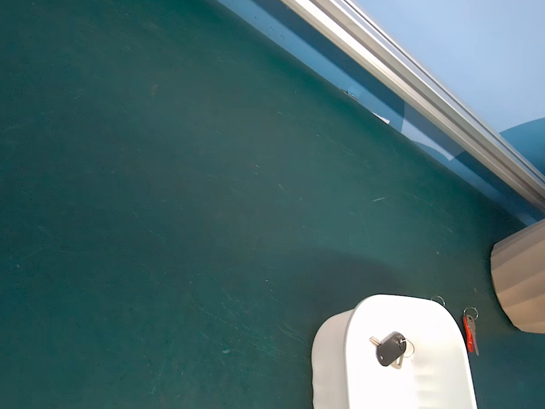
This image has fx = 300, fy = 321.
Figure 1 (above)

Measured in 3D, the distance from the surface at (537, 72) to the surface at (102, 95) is 485 millimeters.
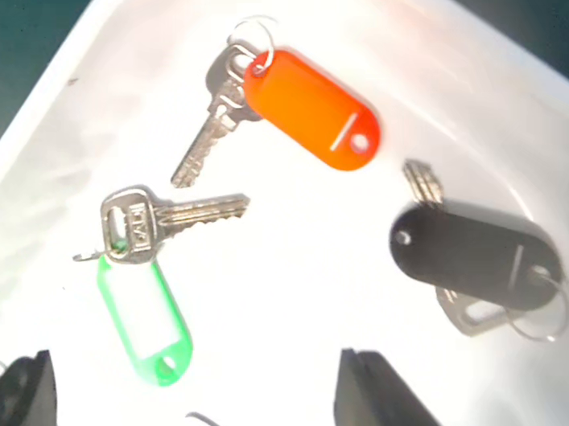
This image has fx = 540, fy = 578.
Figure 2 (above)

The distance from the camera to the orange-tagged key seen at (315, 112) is 181 millimeters.
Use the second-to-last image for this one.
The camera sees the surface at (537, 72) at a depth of 377 millimeters.
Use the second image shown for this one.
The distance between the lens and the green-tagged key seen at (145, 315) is 197 millimeters.
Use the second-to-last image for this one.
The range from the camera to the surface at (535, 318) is 398 millimeters.
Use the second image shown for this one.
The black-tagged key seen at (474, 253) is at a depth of 185 millimeters.
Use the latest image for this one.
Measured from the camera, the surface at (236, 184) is 190 millimeters away.
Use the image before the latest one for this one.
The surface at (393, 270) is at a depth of 347 millimeters.
